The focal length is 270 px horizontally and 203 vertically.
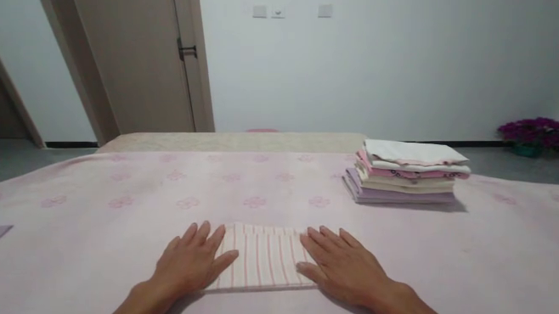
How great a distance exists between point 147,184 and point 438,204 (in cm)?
70.0

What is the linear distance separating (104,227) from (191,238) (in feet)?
0.642

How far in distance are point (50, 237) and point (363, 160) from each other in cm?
63.9

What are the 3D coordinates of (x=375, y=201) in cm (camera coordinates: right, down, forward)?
(21.2, 13.1, 59.0)

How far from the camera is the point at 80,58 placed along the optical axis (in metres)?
1.748

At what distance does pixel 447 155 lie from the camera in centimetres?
55.0

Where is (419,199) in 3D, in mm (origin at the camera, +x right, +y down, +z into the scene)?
(308, 123, 588)

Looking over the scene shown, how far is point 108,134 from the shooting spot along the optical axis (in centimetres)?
208.0

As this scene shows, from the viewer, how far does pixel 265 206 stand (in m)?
0.585

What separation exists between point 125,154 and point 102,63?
160.0cm

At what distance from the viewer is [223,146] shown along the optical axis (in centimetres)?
94.6

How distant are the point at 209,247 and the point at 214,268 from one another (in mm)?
52

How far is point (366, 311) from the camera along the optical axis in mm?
329

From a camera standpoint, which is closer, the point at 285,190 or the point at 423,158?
the point at 423,158

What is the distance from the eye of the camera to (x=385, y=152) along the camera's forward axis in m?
0.563

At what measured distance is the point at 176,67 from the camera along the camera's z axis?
6.341 feet

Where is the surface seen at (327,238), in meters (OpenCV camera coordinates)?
(0.081, 0.183, 0.448)

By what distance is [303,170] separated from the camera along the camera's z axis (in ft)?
2.548

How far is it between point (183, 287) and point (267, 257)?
0.447ft
